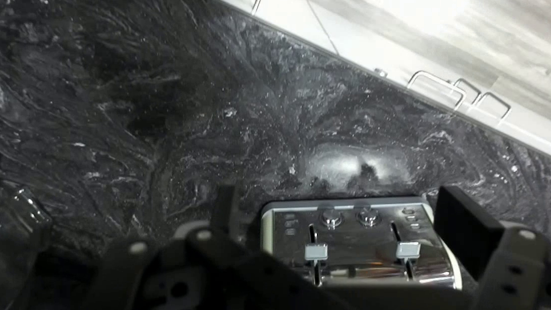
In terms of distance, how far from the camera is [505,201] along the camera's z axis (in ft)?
2.059

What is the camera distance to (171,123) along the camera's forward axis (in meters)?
0.544

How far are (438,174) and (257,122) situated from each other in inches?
12.00

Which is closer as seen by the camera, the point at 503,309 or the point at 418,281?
the point at 503,309

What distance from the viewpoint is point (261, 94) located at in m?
0.523

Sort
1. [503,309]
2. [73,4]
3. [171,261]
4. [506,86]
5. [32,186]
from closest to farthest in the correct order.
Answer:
[503,309], [171,261], [73,4], [506,86], [32,186]

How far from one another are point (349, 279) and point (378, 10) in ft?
1.152

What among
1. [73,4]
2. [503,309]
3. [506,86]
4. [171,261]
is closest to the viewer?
[503,309]

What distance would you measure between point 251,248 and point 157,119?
0.287 metres

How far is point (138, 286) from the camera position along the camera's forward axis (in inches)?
3.66

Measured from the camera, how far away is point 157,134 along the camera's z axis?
21.73 inches

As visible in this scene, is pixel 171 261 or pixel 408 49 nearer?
pixel 171 261

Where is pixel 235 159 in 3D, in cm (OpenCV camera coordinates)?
(-6.3, 0.7, 57.3)

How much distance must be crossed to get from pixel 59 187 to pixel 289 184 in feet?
1.242

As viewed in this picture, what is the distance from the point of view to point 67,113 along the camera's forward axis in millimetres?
535

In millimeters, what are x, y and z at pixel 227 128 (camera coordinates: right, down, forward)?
(-71, -40, 548)

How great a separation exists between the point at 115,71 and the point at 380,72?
36.5cm

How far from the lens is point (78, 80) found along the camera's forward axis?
0.511 metres

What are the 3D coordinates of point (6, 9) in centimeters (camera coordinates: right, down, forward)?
(-34.4, -18.6, 46.5)

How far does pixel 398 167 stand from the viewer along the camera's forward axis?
0.593 m

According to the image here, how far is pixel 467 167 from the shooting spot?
1.946 ft

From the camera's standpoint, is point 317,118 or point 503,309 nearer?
point 503,309

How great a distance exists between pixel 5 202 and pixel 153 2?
0.418m
